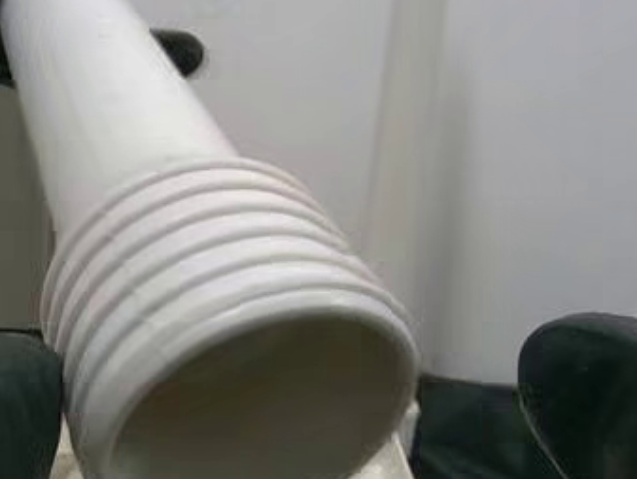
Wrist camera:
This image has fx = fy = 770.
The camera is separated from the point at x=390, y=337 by 0.095 meters.
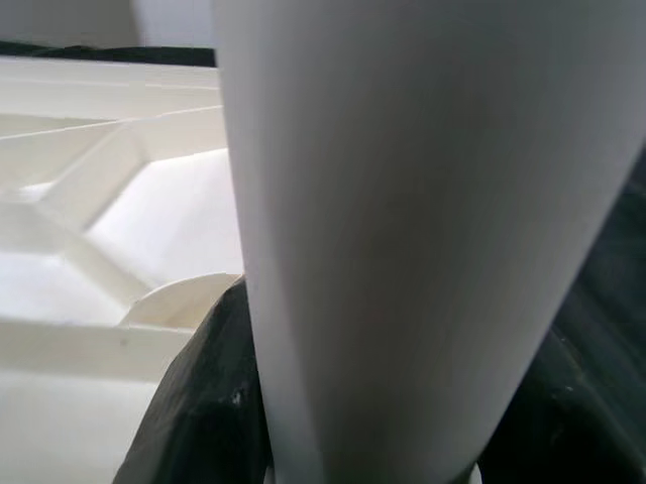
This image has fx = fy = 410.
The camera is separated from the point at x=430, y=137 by 0.046 meters.
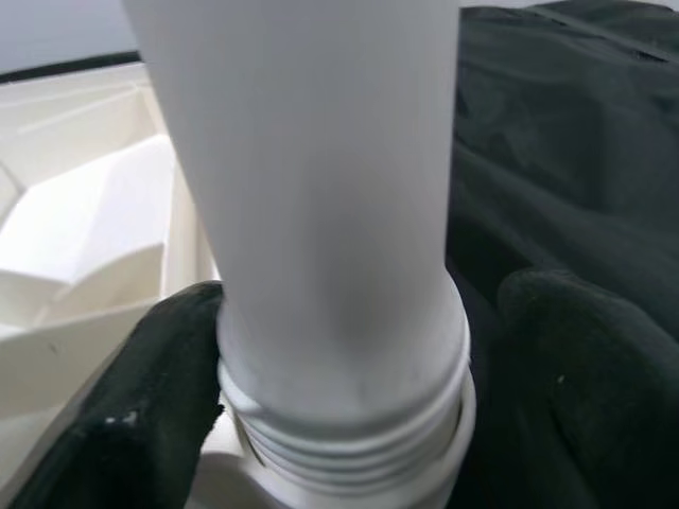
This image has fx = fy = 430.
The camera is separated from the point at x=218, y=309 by 0.077 meters.
